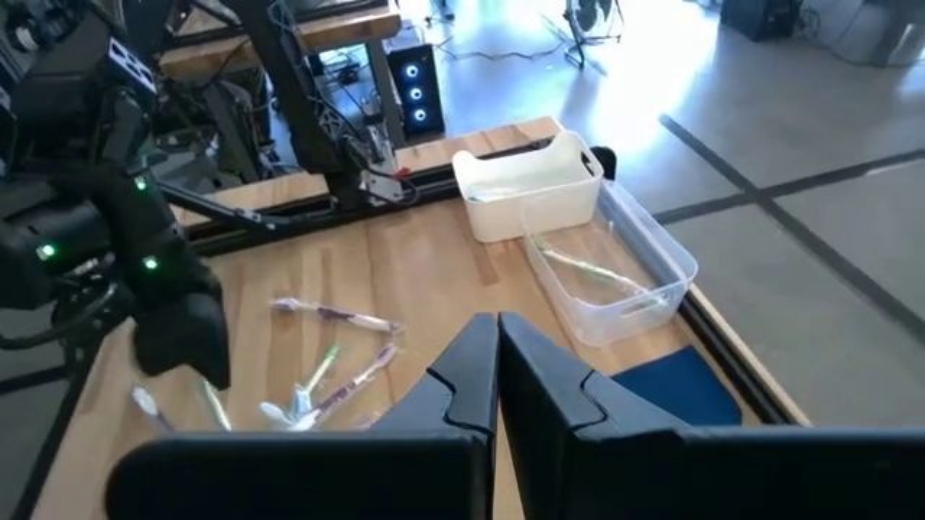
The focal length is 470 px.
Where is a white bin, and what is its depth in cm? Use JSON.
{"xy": [557, 171], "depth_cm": 73.3}
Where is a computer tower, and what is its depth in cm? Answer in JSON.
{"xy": [772, 26], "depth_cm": 287.5}
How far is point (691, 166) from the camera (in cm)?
211.7
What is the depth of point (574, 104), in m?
2.683
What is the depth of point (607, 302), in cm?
57.6
